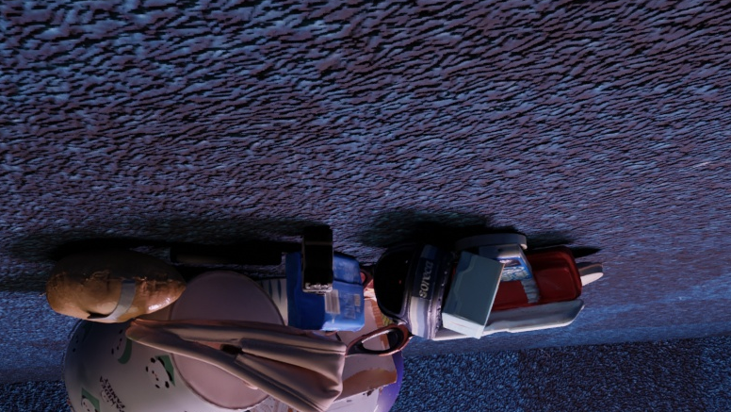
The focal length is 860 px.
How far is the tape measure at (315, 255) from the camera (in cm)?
91.9
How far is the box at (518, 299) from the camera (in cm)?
112.0
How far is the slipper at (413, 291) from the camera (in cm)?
101.4
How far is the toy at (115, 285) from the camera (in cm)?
97.8
